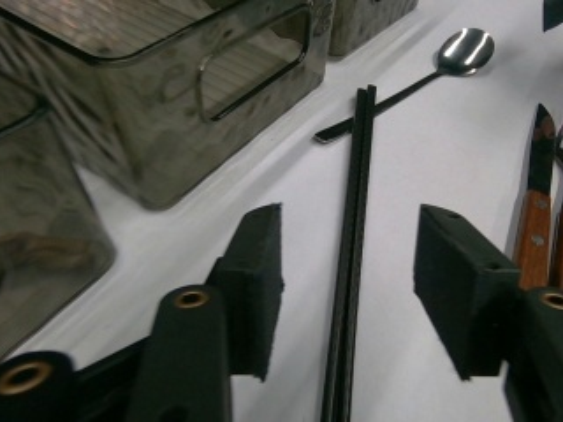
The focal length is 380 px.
Can you tell if the surface at (83, 139) is closer to the camera than the surface at (435, 298)?

No

Using depth, how far is the surface at (71, 224) from the surface at (11, 174)? Reply in plain English.

About 3.1 cm apart.

I'd like the distance from the camera to the surface at (222, 178). Reply in plain English.

Close to 19.9 cm.

What's the camera-distance offset of the surface at (11, 174) beyond the surface at (271, 296)? Reply in plain English.

Depth difference is 2.3 cm.

